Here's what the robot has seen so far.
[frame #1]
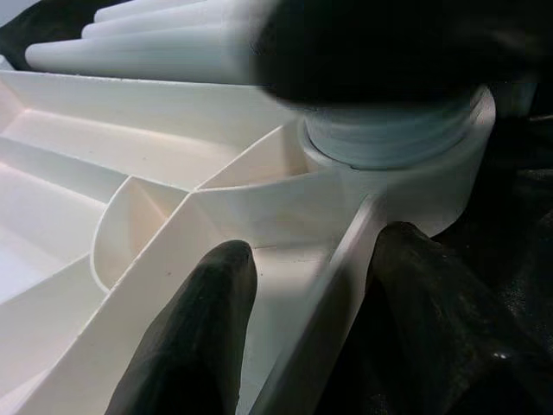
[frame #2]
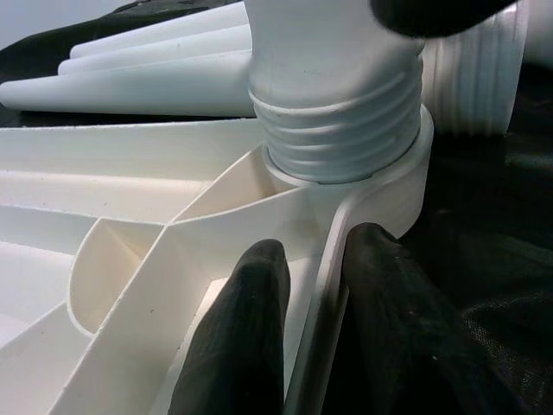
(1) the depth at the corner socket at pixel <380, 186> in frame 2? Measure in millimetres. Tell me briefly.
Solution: 105 millimeters from the camera.
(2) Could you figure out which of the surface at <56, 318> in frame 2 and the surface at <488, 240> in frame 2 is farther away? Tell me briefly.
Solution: The surface at <56, 318> in frame 2.
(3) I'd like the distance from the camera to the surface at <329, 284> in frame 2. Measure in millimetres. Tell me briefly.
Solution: Somewhere near 89 millimeters.
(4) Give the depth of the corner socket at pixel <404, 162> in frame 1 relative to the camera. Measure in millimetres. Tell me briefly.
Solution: It's about 92 millimeters away.
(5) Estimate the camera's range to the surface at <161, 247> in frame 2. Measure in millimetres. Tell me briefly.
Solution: Close to 128 millimeters.
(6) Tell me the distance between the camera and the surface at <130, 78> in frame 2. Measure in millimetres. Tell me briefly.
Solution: About 229 millimeters from the camera.
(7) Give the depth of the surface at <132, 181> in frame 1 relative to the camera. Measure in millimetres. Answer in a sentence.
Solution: The camera is 147 millimeters from the surface at <132, 181> in frame 1.
